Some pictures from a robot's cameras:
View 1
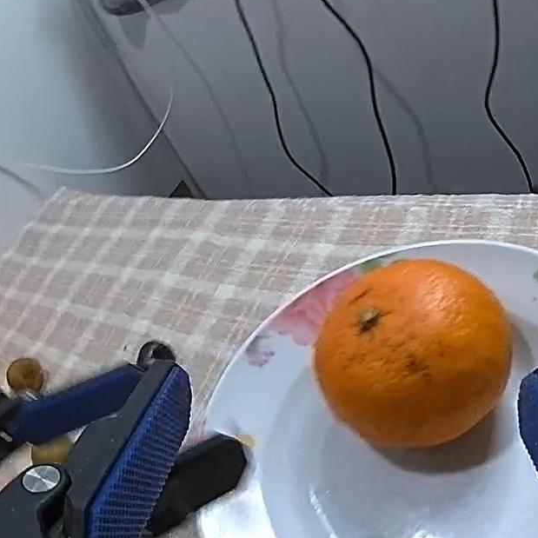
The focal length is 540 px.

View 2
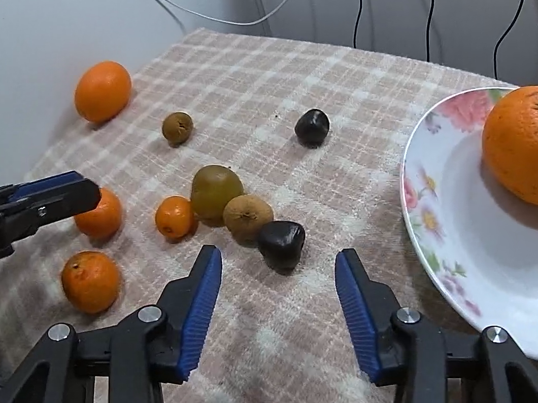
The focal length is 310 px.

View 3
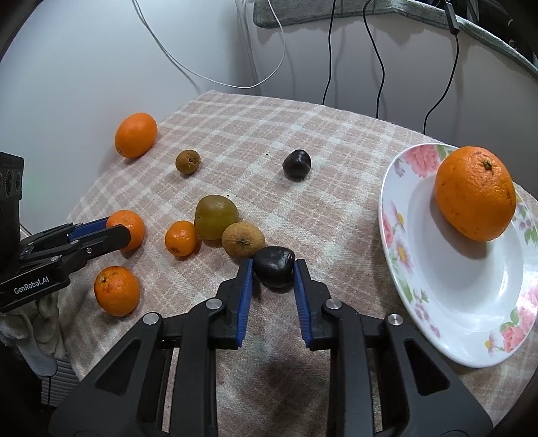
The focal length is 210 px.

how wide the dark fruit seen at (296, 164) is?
It's about 2.3 centimetres across.

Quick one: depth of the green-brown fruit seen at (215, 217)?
13.5 centimetres or so.

